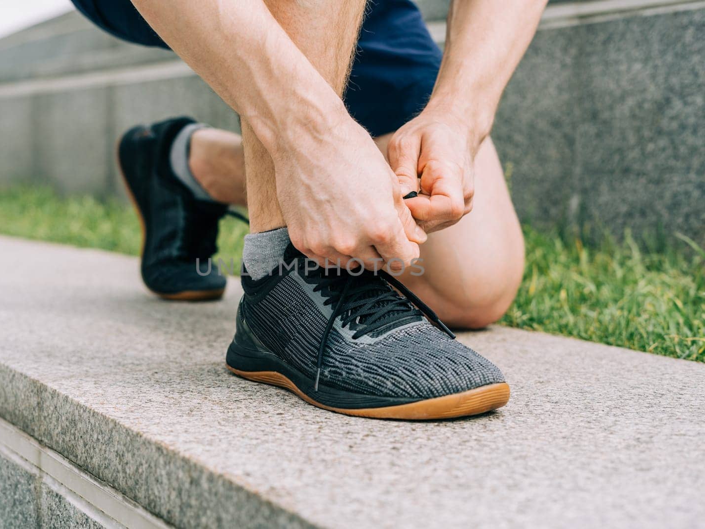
Question: Distance of the black sneaker located at (357, 345) from the lens?
Answer: 103 centimeters.

Question: Quick one: depth of the gum rubber outsole located at (409, 409)?
Answer: 98 centimeters.

